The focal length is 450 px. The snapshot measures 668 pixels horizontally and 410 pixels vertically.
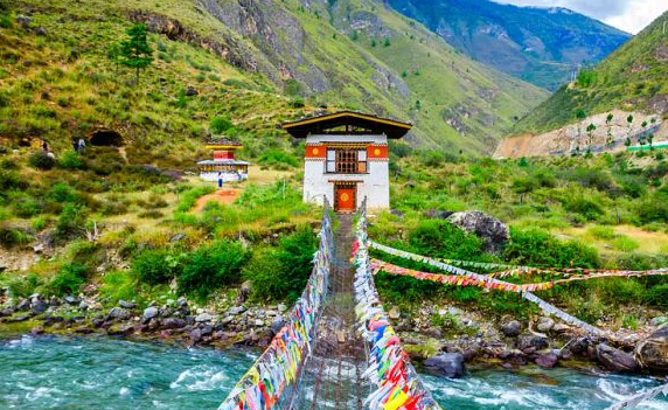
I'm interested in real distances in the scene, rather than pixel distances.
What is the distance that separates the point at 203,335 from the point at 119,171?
54.3ft

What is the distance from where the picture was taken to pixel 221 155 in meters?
26.8

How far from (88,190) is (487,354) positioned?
20078mm

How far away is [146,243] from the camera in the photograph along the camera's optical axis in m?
16.9

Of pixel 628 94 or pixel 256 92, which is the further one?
pixel 628 94

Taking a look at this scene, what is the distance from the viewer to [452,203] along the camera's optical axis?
21565mm

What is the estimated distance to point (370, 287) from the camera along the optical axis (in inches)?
364

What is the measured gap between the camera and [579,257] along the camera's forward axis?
1553 cm

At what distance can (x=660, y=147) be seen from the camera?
51833 millimetres

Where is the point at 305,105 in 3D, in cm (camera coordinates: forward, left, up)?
(5051, 325, 1106)

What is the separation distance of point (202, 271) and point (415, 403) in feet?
38.9

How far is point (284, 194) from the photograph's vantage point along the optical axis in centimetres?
2169

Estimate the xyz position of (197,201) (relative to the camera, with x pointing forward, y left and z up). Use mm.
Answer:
(21661, 6635, 160)

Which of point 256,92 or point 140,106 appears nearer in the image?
point 140,106

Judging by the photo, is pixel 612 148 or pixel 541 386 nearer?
pixel 541 386

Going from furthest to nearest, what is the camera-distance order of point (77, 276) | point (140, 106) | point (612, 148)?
1. point (612, 148)
2. point (140, 106)
3. point (77, 276)

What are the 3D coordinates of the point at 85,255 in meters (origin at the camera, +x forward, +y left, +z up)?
(16.75, 9.46, -1.92)

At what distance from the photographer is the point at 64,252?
16897 millimetres

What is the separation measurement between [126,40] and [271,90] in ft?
67.1

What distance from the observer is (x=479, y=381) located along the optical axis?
34.9 ft

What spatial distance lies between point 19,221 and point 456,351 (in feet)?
57.6

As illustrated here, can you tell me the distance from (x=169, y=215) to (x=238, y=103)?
104 feet

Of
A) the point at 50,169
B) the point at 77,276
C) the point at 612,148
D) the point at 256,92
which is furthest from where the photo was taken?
the point at 612,148
